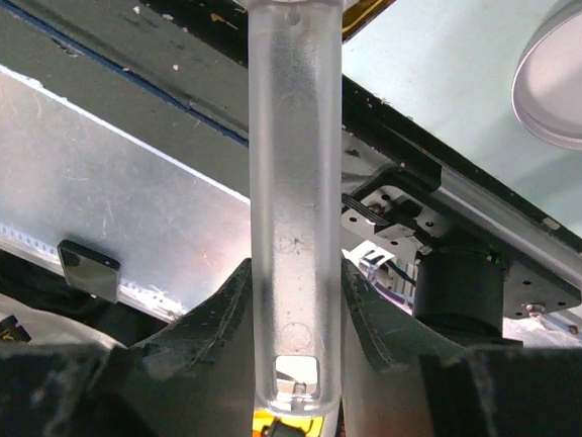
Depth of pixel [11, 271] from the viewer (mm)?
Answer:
approx. 858 mm
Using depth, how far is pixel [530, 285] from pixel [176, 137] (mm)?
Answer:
approx. 300 mm
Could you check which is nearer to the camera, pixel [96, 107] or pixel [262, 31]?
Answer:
pixel [262, 31]
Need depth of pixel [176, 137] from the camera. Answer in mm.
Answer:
approx. 321 mm
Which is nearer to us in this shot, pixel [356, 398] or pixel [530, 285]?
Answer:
pixel [356, 398]
